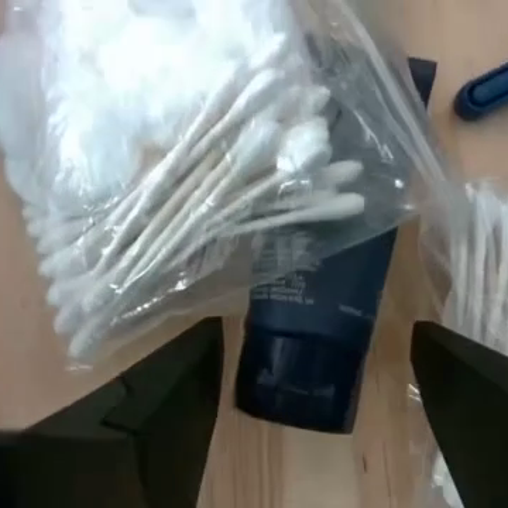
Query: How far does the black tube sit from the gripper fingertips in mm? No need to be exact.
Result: 16 millimeters
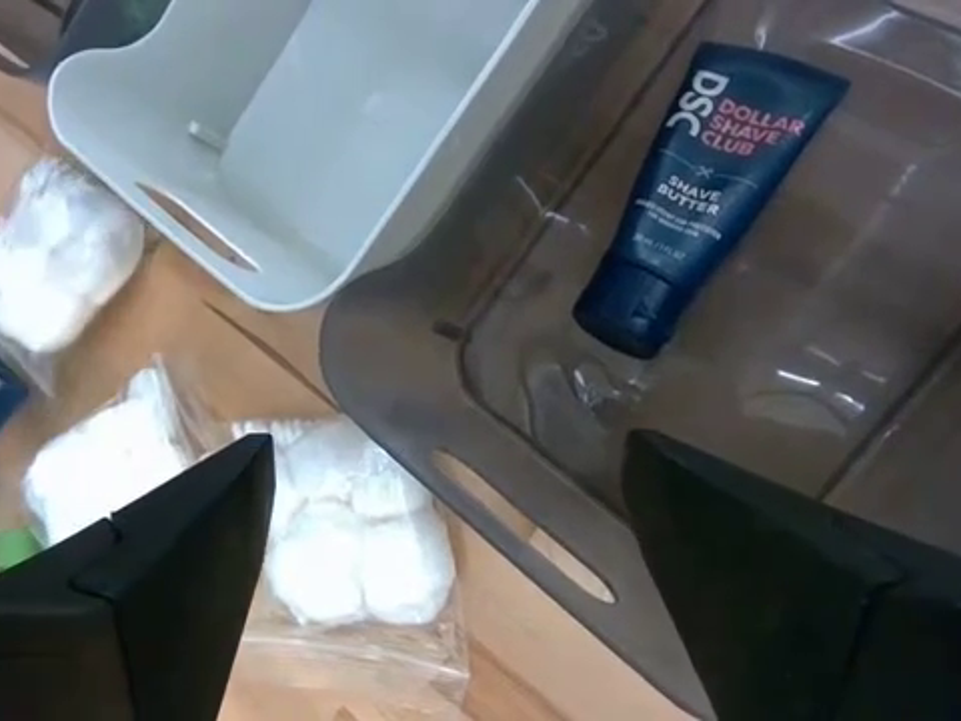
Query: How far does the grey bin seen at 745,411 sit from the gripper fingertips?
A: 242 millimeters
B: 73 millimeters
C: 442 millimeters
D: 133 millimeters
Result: D
